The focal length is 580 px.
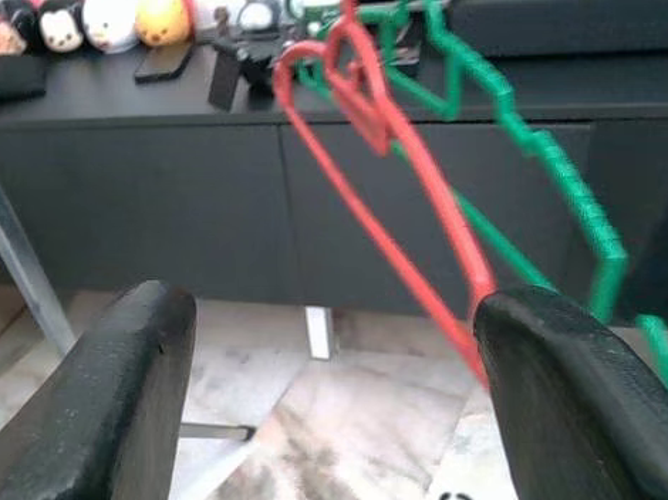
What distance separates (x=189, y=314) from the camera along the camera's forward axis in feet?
0.313

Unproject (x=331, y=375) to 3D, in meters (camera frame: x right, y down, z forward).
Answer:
(-0.004, 0.239, 1.092)

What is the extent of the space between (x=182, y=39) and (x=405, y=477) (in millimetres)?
841

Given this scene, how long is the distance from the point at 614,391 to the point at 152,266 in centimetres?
94.4

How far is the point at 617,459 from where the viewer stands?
0.062 m

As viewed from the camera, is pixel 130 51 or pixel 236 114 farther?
pixel 130 51

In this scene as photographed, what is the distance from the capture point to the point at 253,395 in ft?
3.501

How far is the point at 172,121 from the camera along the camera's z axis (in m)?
0.787

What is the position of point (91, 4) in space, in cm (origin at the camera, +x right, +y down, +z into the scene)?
(-43.1, -43.6, 101.9)

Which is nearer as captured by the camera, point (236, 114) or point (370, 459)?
point (236, 114)

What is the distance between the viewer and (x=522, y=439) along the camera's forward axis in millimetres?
85

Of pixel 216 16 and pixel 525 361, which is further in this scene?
pixel 216 16

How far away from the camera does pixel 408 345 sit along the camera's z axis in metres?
1.142

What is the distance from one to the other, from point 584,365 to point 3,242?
0.578 meters

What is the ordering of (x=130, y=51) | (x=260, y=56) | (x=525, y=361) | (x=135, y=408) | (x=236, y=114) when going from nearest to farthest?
(x=135, y=408), (x=525, y=361), (x=236, y=114), (x=260, y=56), (x=130, y=51)

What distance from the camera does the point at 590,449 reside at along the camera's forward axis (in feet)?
0.217

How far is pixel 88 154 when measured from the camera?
842mm

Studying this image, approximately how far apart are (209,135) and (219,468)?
0.546 m

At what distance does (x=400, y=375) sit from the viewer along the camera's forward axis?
108.0 cm

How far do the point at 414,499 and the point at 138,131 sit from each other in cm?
68.3

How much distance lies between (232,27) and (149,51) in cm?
15.4

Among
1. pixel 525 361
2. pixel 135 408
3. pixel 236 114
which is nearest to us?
pixel 135 408

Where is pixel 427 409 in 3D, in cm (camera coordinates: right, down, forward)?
(16.2, 28.1, 101.6)
